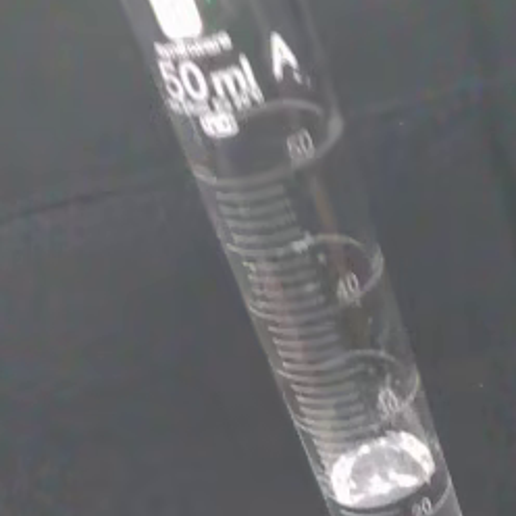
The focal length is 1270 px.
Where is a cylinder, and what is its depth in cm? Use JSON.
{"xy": [213, 3], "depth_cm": 18.4}
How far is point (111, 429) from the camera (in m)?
0.42
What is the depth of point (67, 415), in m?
0.43
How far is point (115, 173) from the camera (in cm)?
56.1
